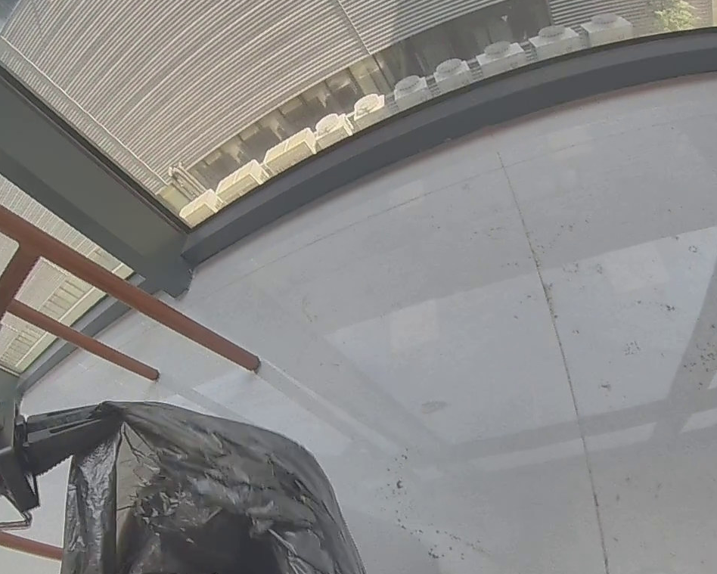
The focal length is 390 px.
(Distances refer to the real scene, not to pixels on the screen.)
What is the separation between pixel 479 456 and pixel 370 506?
0.142 meters

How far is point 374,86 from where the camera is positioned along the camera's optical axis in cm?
76.3

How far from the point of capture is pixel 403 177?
0.754 m

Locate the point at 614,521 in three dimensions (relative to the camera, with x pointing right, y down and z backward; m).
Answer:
(0.233, 0.200, -0.264)

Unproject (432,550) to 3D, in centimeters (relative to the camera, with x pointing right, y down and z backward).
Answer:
(7.3, 26.5, -33.4)

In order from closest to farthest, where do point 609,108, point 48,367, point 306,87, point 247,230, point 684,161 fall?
point 684,161, point 609,108, point 306,87, point 247,230, point 48,367

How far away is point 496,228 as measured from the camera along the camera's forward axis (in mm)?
557

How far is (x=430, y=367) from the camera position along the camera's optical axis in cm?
47.1

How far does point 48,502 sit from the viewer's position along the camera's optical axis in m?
0.872

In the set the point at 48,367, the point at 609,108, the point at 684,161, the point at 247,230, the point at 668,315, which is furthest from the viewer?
the point at 48,367

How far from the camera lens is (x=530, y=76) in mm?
671

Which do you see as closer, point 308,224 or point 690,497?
point 690,497

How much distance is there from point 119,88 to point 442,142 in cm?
66.5

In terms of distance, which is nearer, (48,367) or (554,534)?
(554,534)

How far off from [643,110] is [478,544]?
0.712 meters

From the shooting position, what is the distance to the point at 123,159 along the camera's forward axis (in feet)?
2.891

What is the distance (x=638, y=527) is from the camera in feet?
0.816

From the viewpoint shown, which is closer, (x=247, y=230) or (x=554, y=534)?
(x=554, y=534)

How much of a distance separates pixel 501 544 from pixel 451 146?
0.673 meters

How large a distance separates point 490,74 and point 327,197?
0.406m

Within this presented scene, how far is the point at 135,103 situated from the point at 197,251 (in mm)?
368

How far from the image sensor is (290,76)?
0.755 metres

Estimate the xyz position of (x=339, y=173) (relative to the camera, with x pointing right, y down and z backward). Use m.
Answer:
(-0.040, -0.231, -0.819)
